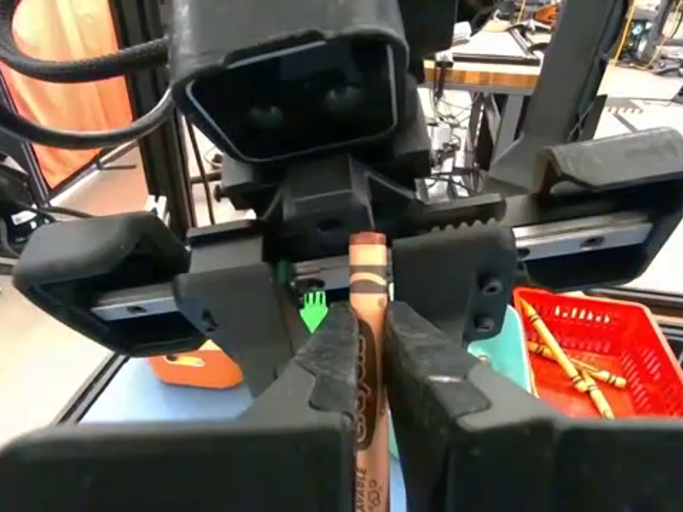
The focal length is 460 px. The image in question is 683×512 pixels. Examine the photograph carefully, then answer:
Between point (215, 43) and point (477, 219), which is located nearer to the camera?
point (215, 43)

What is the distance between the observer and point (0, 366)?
137.3 cm

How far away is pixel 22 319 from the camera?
155.9 centimetres

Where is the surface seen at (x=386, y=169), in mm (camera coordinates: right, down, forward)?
(13, -25, 136)

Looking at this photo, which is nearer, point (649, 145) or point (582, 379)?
point (649, 145)

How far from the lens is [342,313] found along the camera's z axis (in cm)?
9.9

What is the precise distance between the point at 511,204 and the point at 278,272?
0.238 feet

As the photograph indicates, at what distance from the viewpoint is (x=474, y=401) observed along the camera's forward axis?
6.4 cm

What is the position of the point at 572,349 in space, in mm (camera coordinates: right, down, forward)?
(215, 87, 441)

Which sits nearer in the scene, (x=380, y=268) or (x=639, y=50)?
(x=380, y=268)

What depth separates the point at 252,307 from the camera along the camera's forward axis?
12.5cm

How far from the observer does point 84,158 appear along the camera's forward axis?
2.61m

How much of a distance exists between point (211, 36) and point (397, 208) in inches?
2.66

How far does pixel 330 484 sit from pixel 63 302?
0.13 metres

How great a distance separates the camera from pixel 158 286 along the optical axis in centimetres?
14.8

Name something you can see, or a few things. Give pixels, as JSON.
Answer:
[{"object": "brown crayon", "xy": [367, 373]}]

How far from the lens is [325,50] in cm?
9.9

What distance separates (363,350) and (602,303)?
0.40 meters
